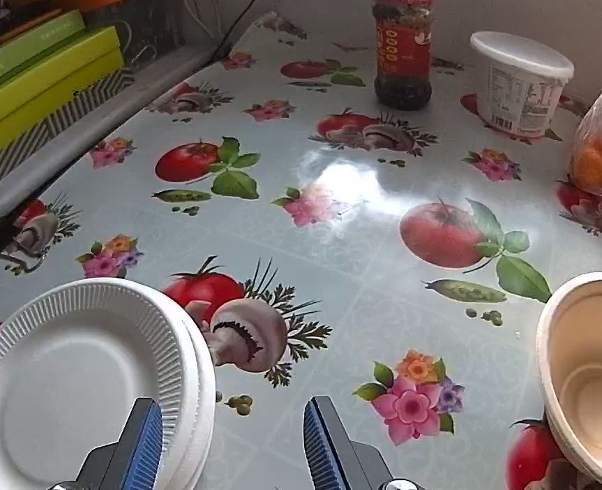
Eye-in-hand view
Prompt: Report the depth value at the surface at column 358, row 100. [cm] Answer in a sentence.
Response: Looking through the camera, the surface at column 358, row 100 is about 48.1 cm away.

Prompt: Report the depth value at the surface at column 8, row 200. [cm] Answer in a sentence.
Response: Looking through the camera, the surface at column 8, row 200 is about 42.1 cm away.

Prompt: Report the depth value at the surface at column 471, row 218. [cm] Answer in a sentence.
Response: Looking through the camera, the surface at column 471, row 218 is about 32.5 cm away.

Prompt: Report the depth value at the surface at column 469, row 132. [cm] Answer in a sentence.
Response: Looking through the camera, the surface at column 469, row 132 is about 42.3 cm away.

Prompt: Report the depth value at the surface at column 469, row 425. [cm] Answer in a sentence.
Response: Looking through the camera, the surface at column 469, row 425 is about 20.8 cm away.

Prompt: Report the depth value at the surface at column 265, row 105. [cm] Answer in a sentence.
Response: Looking through the camera, the surface at column 265, row 105 is about 48.5 cm away.

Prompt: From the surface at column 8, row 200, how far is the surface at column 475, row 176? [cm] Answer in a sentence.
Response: A string stretched from the surface at column 8, row 200 to the surface at column 475, row 176 would measure 50.2 cm.

